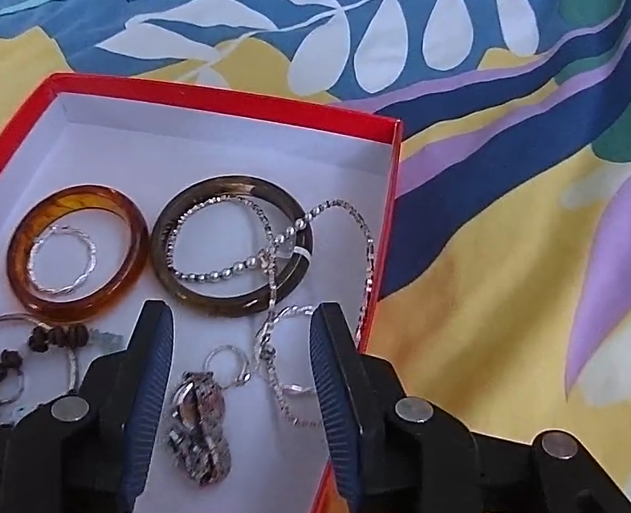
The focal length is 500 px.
Input: What's the z-distance of the point at (x=213, y=45) from the camera, in millimetres?
Output: approximately 304 mm
Input: Any idea how far the point at (x=59, y=40) is from the point at (x=213, y=45), in millimetres?
Output: approximately 128 mm
Input: What's the depth to the point at (x=59, y=40), in millimetres?
Output: approximately 312 mm
Input: How far off is the point at (x=143, y=104) from the point at (x=150, y=285), in millimetres?
Output: approximately 103 mm
Input: distance from camera to the point at (x=150, y=285), in millimetres?
Output: approximately 220 mm
Input: Can you tell how far the point at (x=143, y=104) is from the camera, in millimetres?
Output: approximately 250 mm
Input: Give me the range from the camera to the point at (x=307, y=246). I need it in millimetres.
Output: approximately 223 mm
